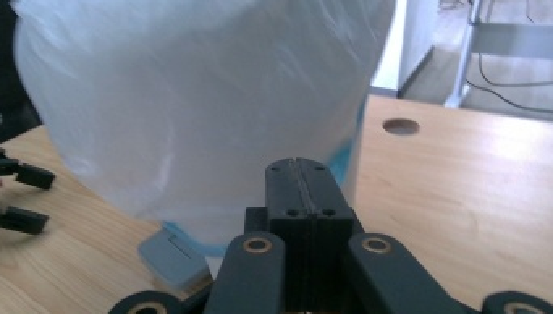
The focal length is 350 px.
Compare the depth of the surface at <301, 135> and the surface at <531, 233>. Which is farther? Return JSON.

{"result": "surface at <531, 233>"}

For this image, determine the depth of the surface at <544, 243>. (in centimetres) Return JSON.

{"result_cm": 30.6}

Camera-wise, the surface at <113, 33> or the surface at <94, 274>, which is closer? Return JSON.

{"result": "surface at <113, 33>"}

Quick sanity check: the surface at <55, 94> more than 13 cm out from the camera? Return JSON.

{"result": true}

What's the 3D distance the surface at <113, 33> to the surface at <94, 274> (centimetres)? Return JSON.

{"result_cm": 26.2}

